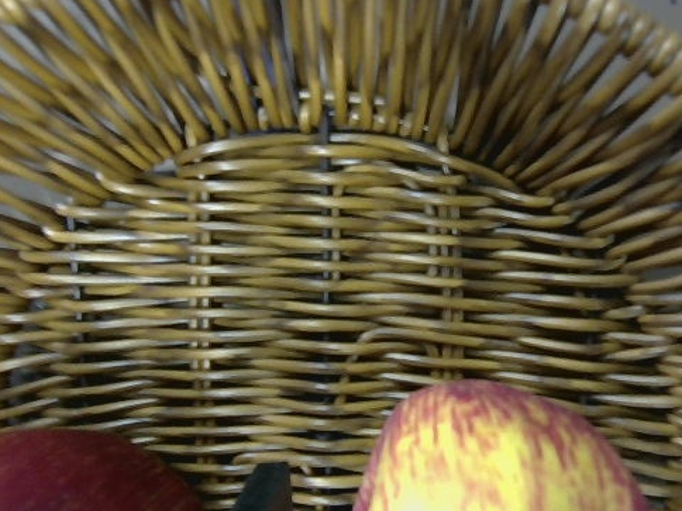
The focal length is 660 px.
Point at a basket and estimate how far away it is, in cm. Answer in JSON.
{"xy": [305, 176], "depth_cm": 15.7}
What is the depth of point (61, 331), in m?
0.166
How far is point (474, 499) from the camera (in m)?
0.110
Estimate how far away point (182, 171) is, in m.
0.157
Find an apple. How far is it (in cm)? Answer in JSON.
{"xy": [496, 500], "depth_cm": 10.9}
